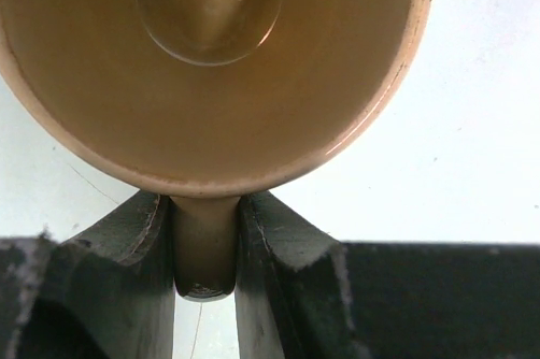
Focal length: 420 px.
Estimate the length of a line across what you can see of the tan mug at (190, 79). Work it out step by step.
True span ≈ 8.3 cm
Opposite edges: (4, 79), (401, 79)
Apparent span = 401 - 4 = 397 px
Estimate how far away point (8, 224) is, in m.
0.214
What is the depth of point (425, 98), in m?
0.202
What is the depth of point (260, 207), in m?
0.098
